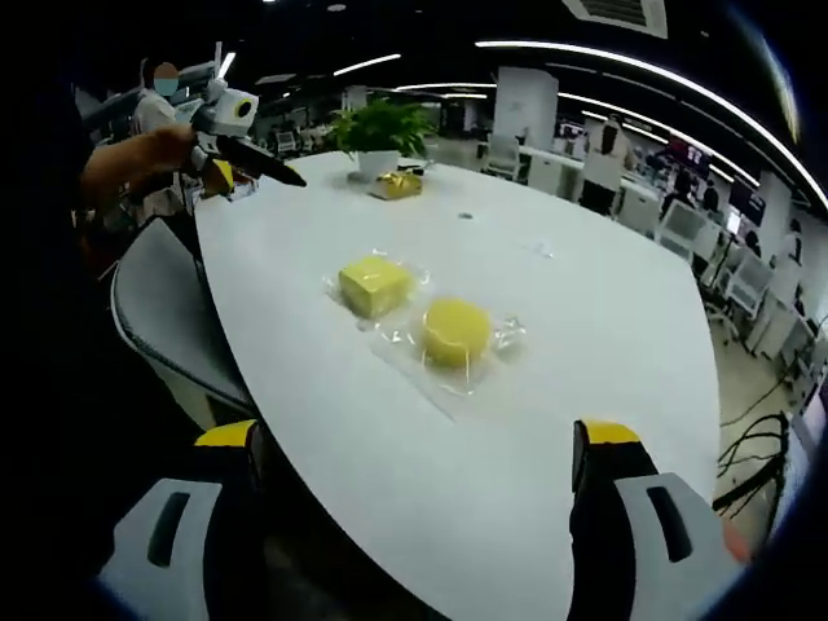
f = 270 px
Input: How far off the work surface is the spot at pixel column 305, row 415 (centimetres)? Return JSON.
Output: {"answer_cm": 0.0}
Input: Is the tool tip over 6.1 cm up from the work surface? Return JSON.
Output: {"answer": true}
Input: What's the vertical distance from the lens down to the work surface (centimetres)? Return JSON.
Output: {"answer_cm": 24.4}
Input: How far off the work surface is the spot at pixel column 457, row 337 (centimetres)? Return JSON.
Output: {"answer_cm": 3.4}
